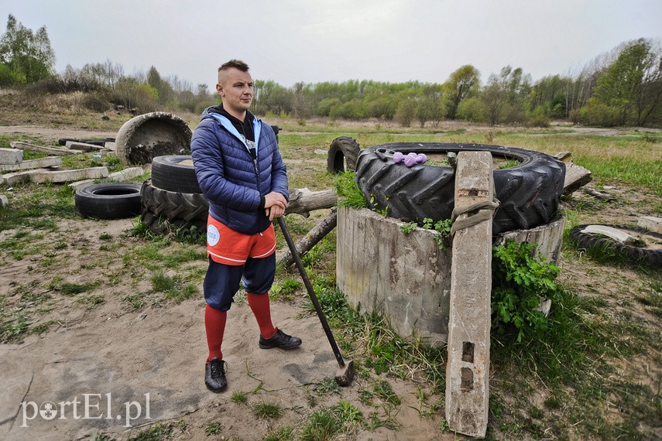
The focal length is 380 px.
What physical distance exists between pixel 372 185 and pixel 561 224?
152cm

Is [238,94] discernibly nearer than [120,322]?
Yes

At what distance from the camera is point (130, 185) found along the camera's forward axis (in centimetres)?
709

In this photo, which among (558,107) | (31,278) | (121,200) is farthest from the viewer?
(558,107)

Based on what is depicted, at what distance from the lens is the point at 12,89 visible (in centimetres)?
3306

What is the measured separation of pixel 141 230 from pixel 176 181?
0.96 m

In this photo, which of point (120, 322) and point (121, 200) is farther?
point (121, 200)

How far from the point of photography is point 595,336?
10.00 feet

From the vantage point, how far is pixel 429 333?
278 centimetres

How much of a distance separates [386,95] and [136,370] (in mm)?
71697

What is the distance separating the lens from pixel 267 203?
2.49 metres

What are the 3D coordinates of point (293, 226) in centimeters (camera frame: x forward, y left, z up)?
(606, 60, -9)

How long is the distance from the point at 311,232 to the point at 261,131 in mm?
1912

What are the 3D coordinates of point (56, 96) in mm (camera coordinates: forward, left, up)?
(29688, 21645, 9786)

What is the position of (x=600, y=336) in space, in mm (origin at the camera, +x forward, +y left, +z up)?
(3039, -2172, -939)

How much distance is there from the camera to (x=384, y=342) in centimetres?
294

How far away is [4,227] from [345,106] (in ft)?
215

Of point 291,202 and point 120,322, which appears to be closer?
point 120,322

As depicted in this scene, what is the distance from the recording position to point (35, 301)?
371cm

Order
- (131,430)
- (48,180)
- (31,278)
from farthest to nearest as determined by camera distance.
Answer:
(48,180) → (31,278) → (131,430)

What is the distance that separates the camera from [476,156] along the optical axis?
2445 millimetres

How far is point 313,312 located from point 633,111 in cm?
4140

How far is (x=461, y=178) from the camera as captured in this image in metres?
2.42
